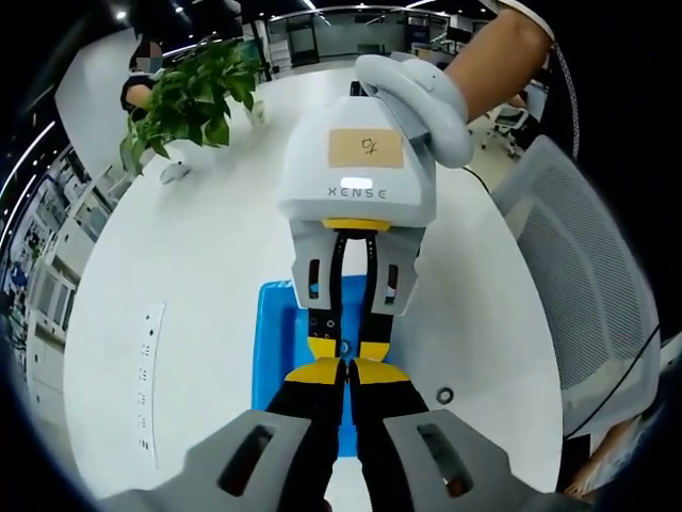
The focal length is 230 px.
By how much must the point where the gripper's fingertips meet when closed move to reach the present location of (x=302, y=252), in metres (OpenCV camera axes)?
(-0.032, -0.061, 0.032)

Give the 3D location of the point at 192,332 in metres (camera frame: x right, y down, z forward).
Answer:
(-0.213, 0.105, 0.248)

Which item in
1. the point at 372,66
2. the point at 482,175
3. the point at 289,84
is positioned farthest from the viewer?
the point at 482,175

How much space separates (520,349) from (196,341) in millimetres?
418

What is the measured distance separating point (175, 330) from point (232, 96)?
19.80 inches

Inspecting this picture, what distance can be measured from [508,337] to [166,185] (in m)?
0.852

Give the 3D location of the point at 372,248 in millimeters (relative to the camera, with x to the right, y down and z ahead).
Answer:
(18, -6, 147)

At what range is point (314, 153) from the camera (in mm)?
71

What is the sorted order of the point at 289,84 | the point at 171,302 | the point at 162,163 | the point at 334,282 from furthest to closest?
the point at 289,84
the point at 162,163
the point at 171,302
the point at 334,282

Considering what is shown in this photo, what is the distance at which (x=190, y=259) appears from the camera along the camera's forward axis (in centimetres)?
32.0

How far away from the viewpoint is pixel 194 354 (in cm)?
22.9

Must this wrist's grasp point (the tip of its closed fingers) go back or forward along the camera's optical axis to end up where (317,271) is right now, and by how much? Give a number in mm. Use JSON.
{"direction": "forward", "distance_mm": 34}

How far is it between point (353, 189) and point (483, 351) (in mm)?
244

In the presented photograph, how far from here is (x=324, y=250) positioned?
145 millimetres

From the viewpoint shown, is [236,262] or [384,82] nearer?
[384,82]

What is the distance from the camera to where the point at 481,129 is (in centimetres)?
195.2

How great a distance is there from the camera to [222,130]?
381 millimetres

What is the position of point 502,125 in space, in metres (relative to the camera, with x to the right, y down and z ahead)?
(1.430, -1.195, 1.414)

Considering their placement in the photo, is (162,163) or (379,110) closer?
(379,110)

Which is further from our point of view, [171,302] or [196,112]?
[196,112]

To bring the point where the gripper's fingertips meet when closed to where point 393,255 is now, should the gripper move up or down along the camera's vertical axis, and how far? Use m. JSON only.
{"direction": "up", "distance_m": 0.059}

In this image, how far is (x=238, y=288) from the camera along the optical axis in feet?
0.923

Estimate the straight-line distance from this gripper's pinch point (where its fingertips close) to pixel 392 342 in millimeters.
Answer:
126

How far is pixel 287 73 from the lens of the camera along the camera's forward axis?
3946mm

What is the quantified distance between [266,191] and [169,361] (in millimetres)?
336

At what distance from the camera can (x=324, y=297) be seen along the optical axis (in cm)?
15.0

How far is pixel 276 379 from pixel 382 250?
0.173 metres
